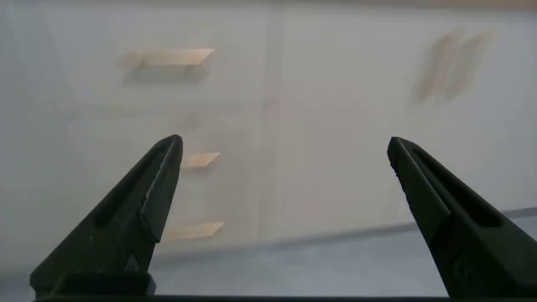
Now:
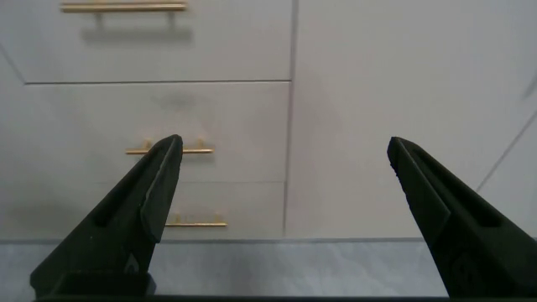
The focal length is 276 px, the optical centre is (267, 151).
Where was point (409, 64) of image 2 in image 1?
[345, 101]
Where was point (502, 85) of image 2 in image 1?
[397, 113]
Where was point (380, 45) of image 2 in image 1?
[327, 90]
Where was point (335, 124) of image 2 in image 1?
[303, 143]
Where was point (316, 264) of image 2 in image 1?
[293, 269]
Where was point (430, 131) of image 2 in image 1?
[362, 145]
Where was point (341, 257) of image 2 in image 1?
[312, 261]
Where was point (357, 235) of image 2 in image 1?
[323, 237]
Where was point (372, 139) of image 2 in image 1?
[327, 153]
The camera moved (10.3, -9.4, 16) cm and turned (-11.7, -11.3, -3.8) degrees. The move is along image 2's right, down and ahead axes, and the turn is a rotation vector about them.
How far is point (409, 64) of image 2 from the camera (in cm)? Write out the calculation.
Same point in image 1: (345, 101)
Lens distortion: small
Corrected for the turn = (345, 101) rotated by (11.7, 11.3, 3.8) degrees = (421, 41)
Parallax in y = 41 − 64 = -23 px
Pixels from centre = 41 − 151 = -110 px
Depth = (focal length × move down − pixels from centre × move ahead) ÷ parallax = (276 × (-9.4) − (-110) × 16) ÷ (-23) = (-2594.4 − (-1760)) ÷ (-23) = -834.4 ÷ (-23) = 36.3 cm
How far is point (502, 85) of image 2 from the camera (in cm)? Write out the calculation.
Same point in image 1: (397, 113)
Lens distortion: small
Corrected for the turn = (397, 113) rotated by (11.7, 11.3, 3.8) degrees = (486, 56)
Parallax in y = 56 − 85 = -29 px
Pixels from centre = 56 − 151 = -95 px
Depth = (focal length × move down − pixels from centre × move ahead) ÷ parallax = (276 × (-9.4) − (-95) × 16) ÷ (-29) = (-2594.4 − (-1520)) ÷ (-29) = -1074.4 ÷ (-29) = 37.0 cm
